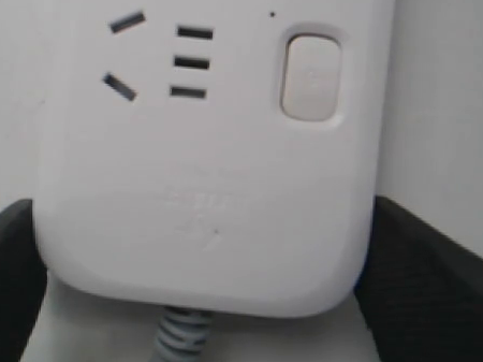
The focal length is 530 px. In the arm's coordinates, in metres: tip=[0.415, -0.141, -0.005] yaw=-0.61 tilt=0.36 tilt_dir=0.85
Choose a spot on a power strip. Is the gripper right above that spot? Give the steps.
Power strip: at (208, 183)
Spot straight below the gripper: (203, 257)
Offset right in the image ≈ 0.000 m
Offset up in the image ≈ 0.019 m
Image right, in the arm's axes = (cos(yaw), sin(yaw)) = (cos(-0.61), sin(-0.61)) = (0.820, -0.573)
Image up, in the arm's axes = (-sin(yaw), cos(yaw)) = (0.573, 0.820)
Move = offset right × image right + offset up × image up = 0.000 × (0.820, -0.573) + 0.019 × (0.573, 0.820) = (0.011, 0.016) m
Target = tip + move = (0.415, -0.141) + (0.011, 0.016) = (0.426, -0.125) m
Length of the move = √(0.011² + 0.016²) = 0.019 m
Lined up (within 0.02 m)? 0.019 < 0.02, so yes
